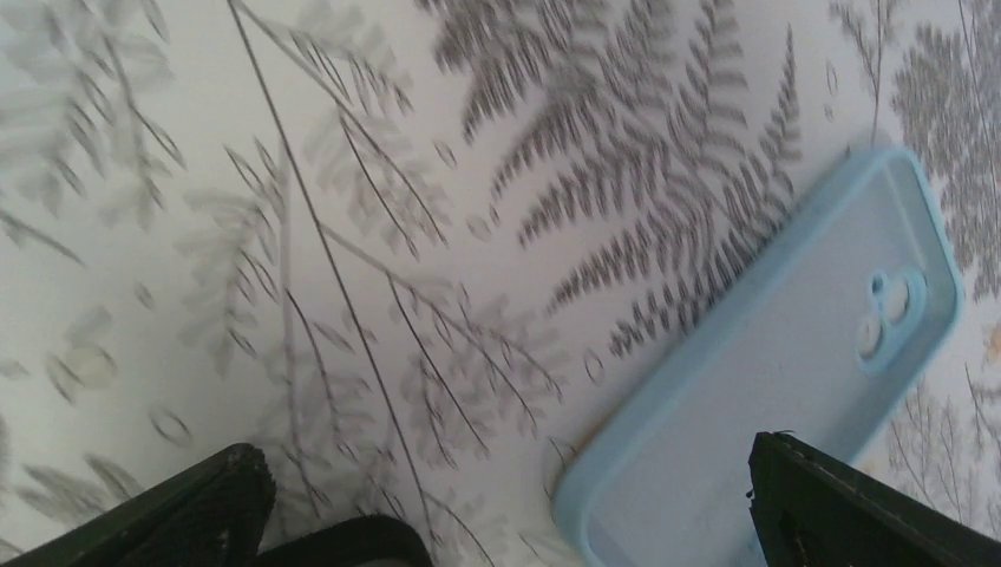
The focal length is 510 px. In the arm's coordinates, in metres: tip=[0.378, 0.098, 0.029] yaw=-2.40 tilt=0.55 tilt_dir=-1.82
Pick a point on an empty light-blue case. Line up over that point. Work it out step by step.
Empty light-blue case: at (767, 390)
Spot straight below the gripper: (470, 426)
Offset right in the image: about 0.093 m
Offset up in the image: about -0.007 m (measured in the arm's xy plane; from this camera angle, the point appears above the landing spot)
Image right, in the arm's axes = (cos(yaw), sin(yaw)) = (cos(-2.40), sin(-2.40)) = (-0.737, -0.675)
Image up, in the arm's axes = (-sin(yaw), cos(yaw)) = (0.675, -0.737)
Move = offset right * image right + offset up * image up = 0.093 * (-0.737, -0.675) + (-0.007) * (0.675, -0.737) = (-0.073, -0.058) m
Goal = tip + move = (0.378, 0.098) + (-0.073, -0.058) = (0.305, 0.040) m
Distance to move = sqrt((-0.073)^2 + (-0.058)^2) = 0.093 m
Lined up to begin with (within 0.02 m)? 0.093 >= 0.02, so no
